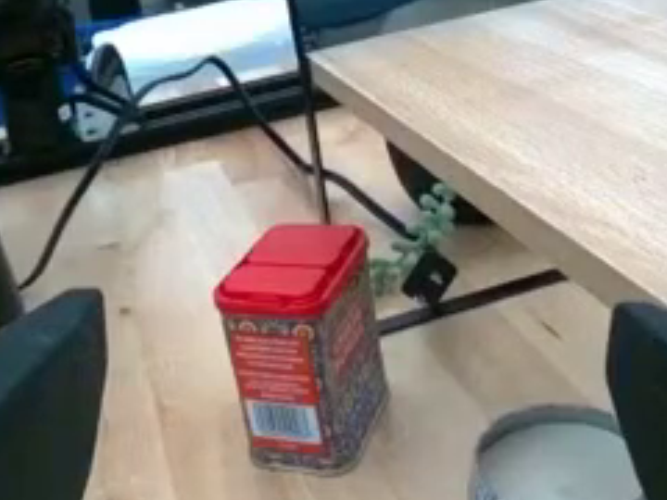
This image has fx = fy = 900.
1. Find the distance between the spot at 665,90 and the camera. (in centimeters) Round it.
28 cm
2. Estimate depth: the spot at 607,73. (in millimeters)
306 mm
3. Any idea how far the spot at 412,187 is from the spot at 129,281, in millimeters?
181 mm
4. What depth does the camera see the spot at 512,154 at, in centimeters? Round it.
26 cm
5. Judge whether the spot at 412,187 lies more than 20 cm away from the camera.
Yes
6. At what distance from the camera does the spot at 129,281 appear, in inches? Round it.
21 in
